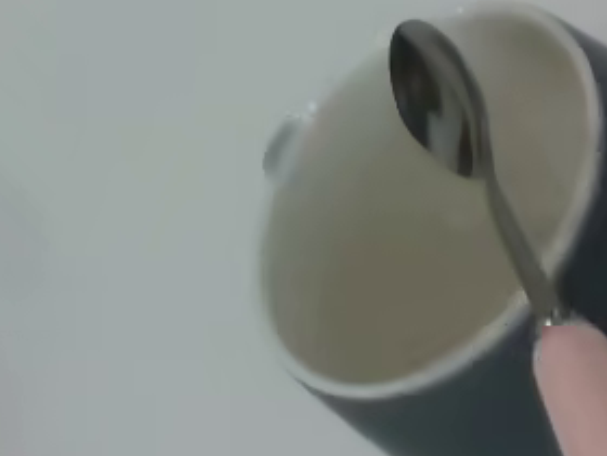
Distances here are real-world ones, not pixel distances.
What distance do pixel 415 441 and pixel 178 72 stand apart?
0.918 feet

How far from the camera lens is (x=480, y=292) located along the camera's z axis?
233 mm

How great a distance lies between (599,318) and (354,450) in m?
0.145

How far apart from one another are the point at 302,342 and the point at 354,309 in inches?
0.47

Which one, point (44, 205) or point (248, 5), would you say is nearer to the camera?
point (248, 5)

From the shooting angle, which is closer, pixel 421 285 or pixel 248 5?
pixel 421 285

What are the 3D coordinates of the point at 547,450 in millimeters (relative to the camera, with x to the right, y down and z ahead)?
(41, 38, 231)

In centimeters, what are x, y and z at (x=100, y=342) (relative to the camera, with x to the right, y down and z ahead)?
(-7.0, 4.0, 45.3)

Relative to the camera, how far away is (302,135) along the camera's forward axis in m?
0.275

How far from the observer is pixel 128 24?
0.532 m

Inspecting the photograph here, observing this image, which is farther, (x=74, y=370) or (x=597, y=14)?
(x=74, y=370)

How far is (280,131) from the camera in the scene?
429 millimetres

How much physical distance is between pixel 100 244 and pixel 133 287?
0.033 metres

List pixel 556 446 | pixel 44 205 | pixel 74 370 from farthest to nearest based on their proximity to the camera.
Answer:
pixel 44 205 → pixel 74 370 → pixel 556 446

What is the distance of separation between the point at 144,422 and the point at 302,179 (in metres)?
0.173

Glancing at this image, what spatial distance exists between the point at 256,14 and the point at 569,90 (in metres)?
0.254

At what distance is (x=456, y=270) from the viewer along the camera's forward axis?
0.238 metres

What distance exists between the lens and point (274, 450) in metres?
0.372

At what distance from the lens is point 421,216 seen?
247mm

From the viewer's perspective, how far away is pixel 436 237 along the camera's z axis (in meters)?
0.244

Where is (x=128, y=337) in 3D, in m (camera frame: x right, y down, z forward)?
(-0.059, 0.037, 0.443)

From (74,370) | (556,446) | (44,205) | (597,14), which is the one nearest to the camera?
(556,446)

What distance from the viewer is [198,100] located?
1.552 ft
